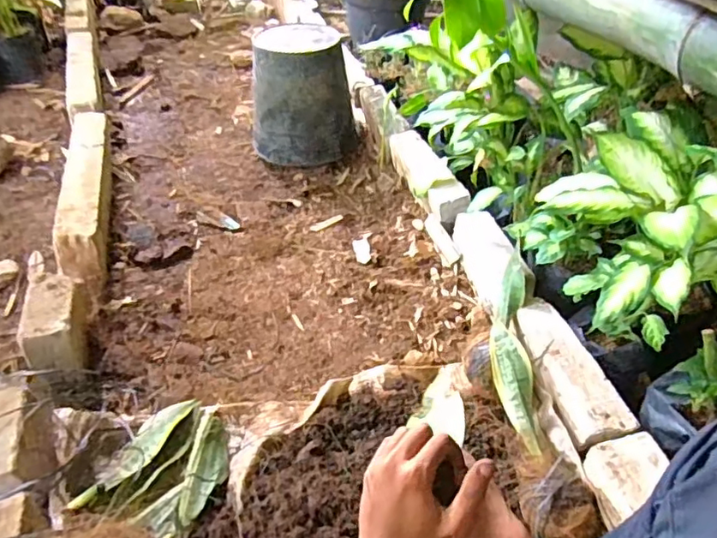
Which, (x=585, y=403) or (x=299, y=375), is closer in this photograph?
(x=585, y=403)

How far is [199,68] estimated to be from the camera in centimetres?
219.3

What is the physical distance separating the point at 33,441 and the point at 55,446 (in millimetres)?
30

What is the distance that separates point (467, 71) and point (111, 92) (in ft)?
4.435

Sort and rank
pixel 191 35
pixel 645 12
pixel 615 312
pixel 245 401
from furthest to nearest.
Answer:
pixel 191 35
pixel 245 401
pixel 615 312
pixel 645 12

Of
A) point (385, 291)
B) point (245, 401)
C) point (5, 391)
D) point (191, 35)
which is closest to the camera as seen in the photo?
point (5, 391)

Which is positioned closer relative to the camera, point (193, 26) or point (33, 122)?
point (33, 122)

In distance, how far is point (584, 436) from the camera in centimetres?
86.9

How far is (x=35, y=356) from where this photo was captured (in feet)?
3.175

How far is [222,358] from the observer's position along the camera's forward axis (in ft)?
3.703

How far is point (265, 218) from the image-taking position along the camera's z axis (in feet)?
4.934

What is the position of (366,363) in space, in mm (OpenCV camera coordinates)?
(16, 186, 1119)

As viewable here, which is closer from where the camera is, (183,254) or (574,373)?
(574,373)

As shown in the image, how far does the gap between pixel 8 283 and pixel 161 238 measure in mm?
324

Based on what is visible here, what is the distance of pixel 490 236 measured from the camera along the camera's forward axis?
1220mm

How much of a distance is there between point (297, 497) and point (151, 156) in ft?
4.026

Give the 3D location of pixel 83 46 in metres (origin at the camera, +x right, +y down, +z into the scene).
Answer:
(-0.881, -0.716, 1.896)

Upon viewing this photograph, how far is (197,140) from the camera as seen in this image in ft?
5.929

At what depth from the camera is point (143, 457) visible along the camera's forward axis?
0.903 metres

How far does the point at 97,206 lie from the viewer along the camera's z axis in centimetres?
124.2

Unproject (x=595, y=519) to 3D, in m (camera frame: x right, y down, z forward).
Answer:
(0.326, 0.344, 0.757)

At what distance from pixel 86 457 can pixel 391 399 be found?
49.0 cm

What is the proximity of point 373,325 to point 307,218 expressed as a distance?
449 millimetres
